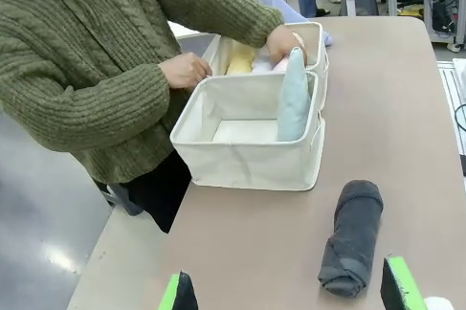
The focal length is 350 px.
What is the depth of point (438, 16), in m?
2.366
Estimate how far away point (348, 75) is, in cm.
90.2
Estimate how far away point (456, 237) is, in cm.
54.9
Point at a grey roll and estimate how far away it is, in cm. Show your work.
Location: (351, 236)
Edge pixels: (332, 233), (376, 244)
Size in the image = sqrt((376 - 332)**2 + (244 - 233)**2) = 45 px
Real size ~ 7.5 cm
Distance from the camera = focal length * real size / size in the image = 350 * 7.5 / 45 = 58.3 cm
